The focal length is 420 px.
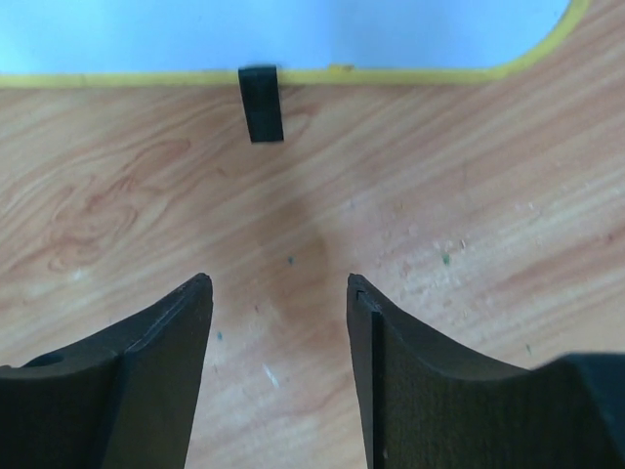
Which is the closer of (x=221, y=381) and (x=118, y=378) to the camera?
(x=118, y=378)

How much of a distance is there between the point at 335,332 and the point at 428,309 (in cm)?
4.1

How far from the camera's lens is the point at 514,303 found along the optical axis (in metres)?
0.184

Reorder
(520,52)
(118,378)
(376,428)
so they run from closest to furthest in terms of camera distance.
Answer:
(118,378) < (376,428) < (520,52)

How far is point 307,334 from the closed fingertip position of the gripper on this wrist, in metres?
0.044

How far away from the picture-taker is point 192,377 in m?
0.123

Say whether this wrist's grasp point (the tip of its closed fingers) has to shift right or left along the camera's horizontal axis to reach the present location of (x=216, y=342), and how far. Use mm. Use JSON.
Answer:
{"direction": "left", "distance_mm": 30}

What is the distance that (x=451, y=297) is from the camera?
0.184m

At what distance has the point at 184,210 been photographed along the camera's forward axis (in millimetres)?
179

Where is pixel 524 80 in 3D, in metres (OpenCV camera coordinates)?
(0.089, -0.064, 0.178)

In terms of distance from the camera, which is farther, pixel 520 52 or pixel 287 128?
pixel 287 128

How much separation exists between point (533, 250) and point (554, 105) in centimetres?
6.2

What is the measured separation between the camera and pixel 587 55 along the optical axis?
0.178 m

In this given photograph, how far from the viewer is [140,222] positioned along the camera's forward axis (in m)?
0.179

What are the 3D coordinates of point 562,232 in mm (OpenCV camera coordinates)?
(107, -1, 182)

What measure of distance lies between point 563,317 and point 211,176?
16.4 cm

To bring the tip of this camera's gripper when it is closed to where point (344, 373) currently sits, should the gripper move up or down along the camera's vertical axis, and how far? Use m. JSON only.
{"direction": "down", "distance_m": 0.042}

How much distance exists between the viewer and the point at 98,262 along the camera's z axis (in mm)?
180

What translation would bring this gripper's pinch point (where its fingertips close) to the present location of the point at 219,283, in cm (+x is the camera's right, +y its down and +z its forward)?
(-2.9, 0.3, 3.2)

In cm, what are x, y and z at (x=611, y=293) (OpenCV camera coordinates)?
(12.9, 2.6, 18.5)

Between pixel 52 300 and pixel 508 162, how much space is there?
8.14 inches

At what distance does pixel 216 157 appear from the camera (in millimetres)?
178

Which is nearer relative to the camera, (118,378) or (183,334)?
(118,378)

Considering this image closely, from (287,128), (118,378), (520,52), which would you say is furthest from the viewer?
(287,128)

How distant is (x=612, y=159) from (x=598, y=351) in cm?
8.3

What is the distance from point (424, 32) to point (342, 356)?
0.130m

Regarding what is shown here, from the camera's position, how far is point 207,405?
0.185m
